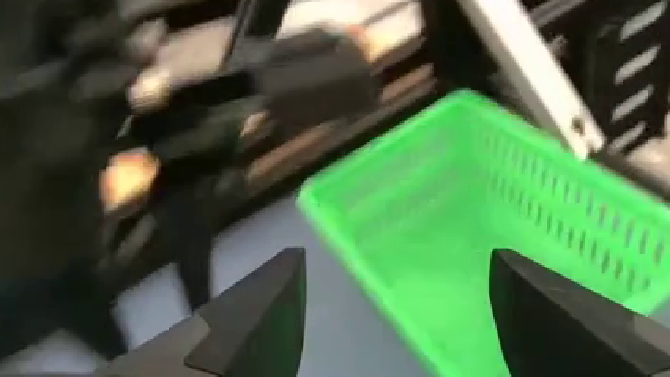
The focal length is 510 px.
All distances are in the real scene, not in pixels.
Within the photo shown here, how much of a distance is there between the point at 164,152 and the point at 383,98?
248mm

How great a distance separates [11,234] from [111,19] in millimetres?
74

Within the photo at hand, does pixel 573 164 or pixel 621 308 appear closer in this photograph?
pixel 621 308

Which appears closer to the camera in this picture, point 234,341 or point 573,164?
point 234,341

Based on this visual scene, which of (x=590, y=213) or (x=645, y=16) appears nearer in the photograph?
(x=590, y=213)

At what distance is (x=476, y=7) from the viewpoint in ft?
1.023

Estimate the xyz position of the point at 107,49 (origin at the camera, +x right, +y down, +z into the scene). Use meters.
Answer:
(-0.058, -0.036, 0.133)

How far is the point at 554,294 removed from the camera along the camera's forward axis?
0.264 feet

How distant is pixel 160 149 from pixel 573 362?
121mm

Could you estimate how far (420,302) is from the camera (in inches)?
10.30

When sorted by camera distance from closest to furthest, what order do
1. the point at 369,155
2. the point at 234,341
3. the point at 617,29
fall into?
1. the point at 234,341
2. the point at 369,155
3. the point at 617,29

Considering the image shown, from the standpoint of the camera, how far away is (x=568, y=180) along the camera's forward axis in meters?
0.224

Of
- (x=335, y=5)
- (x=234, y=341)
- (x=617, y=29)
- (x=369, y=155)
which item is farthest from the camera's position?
(x=335, y=5)

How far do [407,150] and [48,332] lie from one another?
18.4cm

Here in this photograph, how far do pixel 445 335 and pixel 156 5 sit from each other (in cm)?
41.4

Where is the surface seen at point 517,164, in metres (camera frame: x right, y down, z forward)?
(0.092, -0.012, 0.253)

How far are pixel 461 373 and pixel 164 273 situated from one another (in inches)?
7.78

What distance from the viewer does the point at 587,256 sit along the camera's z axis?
0.763 feet

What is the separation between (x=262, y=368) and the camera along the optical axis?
0.250ft

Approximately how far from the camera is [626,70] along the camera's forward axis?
1.371 ft

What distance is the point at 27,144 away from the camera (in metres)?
0.086

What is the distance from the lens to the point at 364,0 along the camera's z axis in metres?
0.504

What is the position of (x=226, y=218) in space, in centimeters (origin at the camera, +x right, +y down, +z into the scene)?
(-7.2, 2.0, 34.2)
